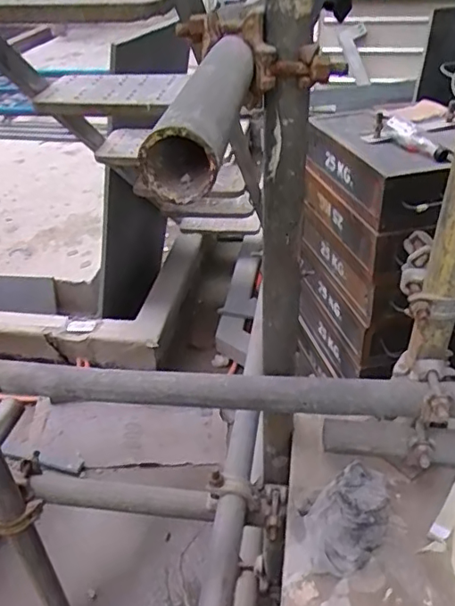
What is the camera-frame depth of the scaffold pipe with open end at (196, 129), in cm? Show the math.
Opposite edges: (251, 49), (150, 191)
Real size across the line of sight ≈ 13.8 cm
Size in pixels = √((251 - 150)² + (191 - 49)²) = 174 px
Focal length ≈ 540 px
Depth = focal length × real size / size in pixels = 540 × 13.8 / 174 = 42.8 cm
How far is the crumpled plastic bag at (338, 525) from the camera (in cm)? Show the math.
Opposite edges: (348, 464), (348, 576)
Real size across the line of sight ≈ 14.6 cm
Size in pixels = 576 - 464 = 112 px
Depth = focal length × real size / size in pixels = 540 × 14.6 / 112 = 70.4 cm
